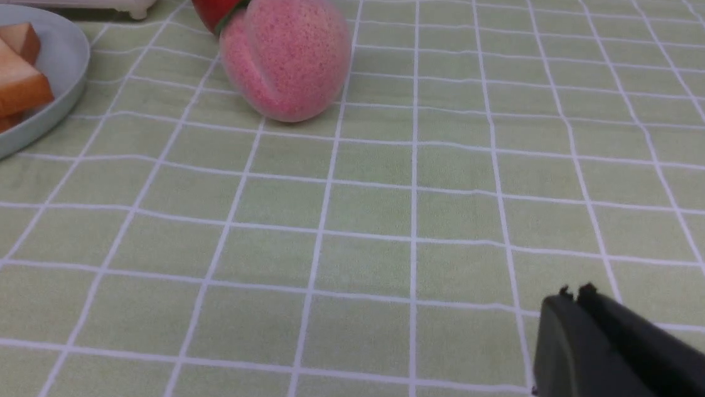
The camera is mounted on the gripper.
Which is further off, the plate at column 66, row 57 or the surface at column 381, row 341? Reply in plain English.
The plate at column 66, row 57, by depth.

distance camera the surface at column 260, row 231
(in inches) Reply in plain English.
Its depth is about 11.8 inches.

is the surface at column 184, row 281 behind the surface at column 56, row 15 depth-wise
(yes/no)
no

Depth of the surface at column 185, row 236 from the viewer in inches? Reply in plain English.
The depth is 11.5 inches.

